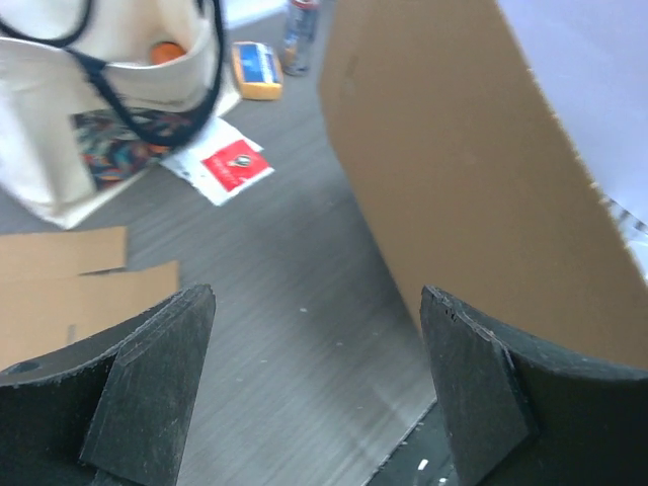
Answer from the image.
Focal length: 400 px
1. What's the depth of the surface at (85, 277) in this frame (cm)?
47 cm.
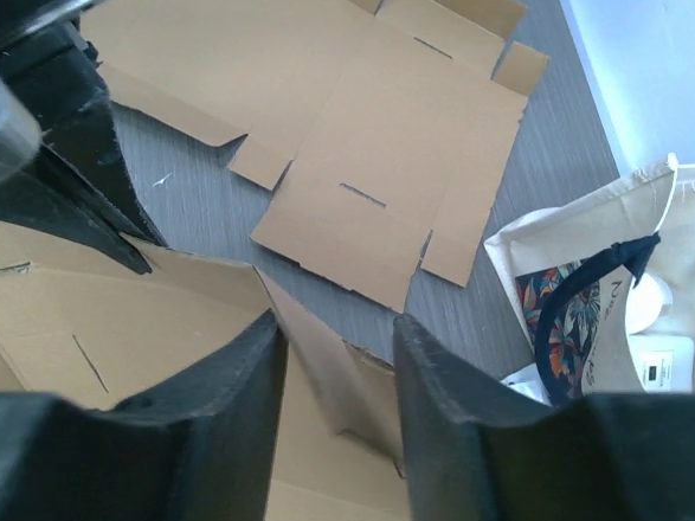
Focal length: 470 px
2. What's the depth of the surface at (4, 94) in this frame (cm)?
6 cm.
